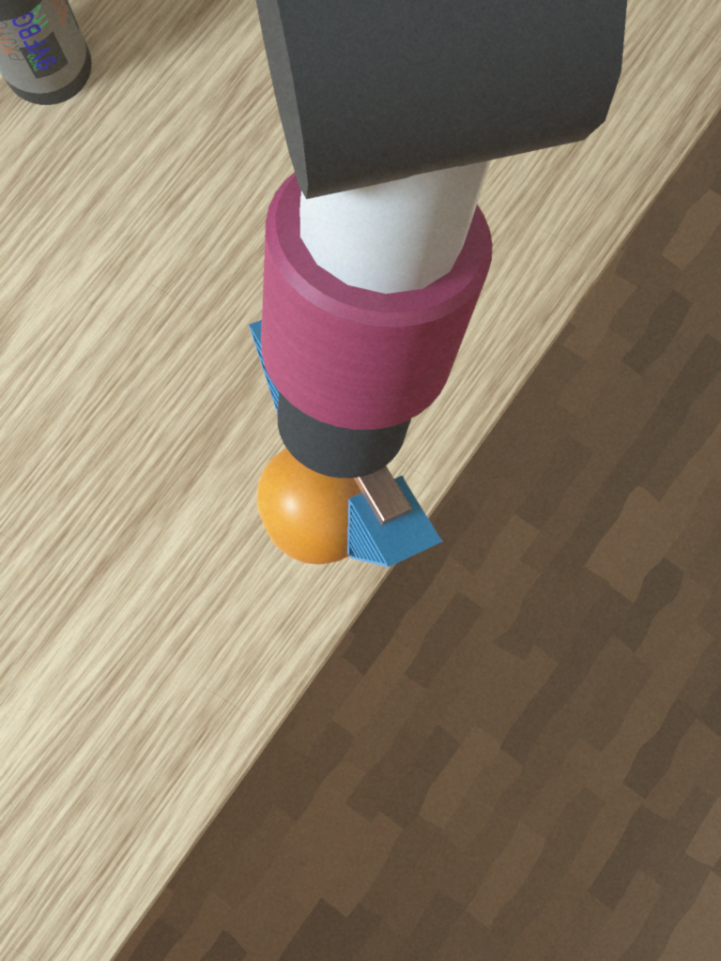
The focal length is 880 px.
From the lens, point <89, 528> is about 584 mm away.
Along the camera's viewing axis, point <483, 203> is 624 mm out.
The camera is separated from point <377, 82> by 188 mm.
From the look of it, point <350, 406> is 303 mm from the camera.
The depth at point <421, 127> is 199 mm.
The range from the camera to point <173, 426> is 595 mm.
